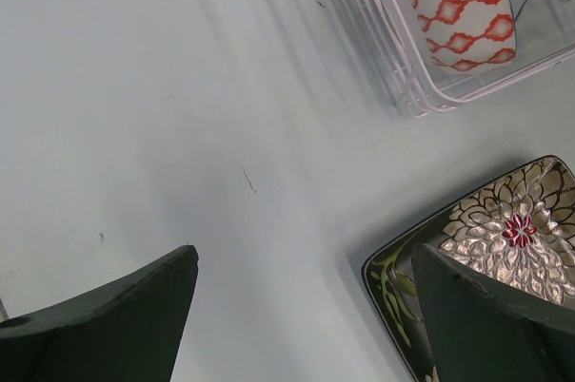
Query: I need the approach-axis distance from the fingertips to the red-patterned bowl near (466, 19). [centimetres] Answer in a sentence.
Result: Counting only the direction the gripper points, the red-patterned bowl near (466, 19) is ahead of the jaw tips by 14.1 cm.
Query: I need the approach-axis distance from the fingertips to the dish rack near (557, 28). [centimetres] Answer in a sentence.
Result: Counting only the direction the gripper points, the dish rack near (557, 28) is ahead of the jaw tips by 25.4 cm.
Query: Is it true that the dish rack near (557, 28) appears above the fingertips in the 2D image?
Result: Yes.
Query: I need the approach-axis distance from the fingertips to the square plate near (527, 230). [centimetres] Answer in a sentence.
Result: Counting only the direction the gripper points, the square plate near (527, 230) is ahead of the jaw tips by 10.8 cm.
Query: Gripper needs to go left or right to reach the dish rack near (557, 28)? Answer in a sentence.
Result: Aligning the TCP with the dish rack near (557, 28) requires a shift to the right.
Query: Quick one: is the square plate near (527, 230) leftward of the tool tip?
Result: No
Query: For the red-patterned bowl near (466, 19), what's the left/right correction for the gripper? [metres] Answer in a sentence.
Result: The arm's lateral step to align the jaws with the red-patterned bowl near (466, 19) is 0.095 m right.
